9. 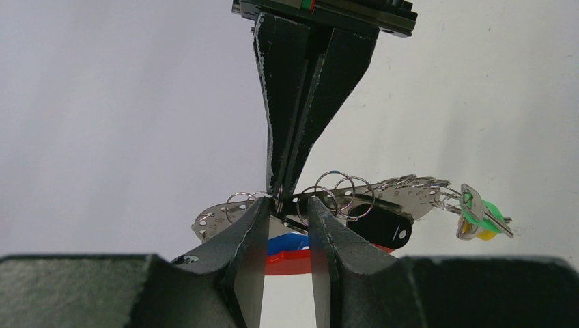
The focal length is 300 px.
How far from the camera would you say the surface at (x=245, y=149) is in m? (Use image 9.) 0.749 m.
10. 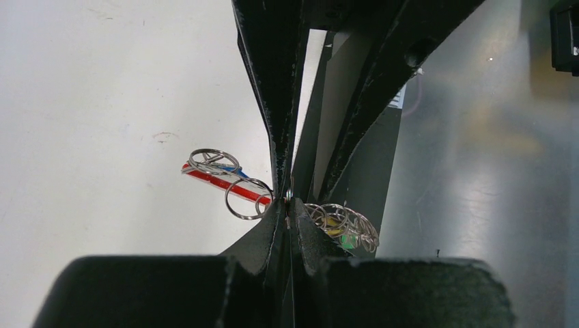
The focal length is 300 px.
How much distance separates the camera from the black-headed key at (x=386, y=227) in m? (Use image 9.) 0.180 m.
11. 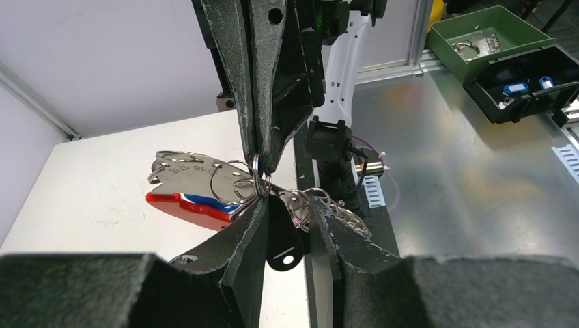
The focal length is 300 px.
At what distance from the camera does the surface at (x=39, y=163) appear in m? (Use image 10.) 0.498 m.
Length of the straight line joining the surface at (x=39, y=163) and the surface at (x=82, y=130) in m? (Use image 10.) 0.087 m.
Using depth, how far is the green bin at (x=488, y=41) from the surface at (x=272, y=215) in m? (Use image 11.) 0.860 m.
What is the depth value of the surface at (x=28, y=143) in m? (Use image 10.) 0.505 m.
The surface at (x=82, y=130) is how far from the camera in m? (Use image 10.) 0.511 m.
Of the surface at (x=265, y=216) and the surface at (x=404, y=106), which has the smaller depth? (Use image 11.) The surface at (x=265, y=216).
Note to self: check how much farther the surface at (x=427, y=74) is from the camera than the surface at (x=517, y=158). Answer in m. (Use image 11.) 0.171 m.
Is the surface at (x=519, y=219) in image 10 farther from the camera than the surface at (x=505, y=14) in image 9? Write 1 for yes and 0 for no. 1
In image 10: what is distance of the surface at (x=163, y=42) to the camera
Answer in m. 0.549 m.
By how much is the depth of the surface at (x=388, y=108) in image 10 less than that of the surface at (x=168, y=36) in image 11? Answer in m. 0.148 m.
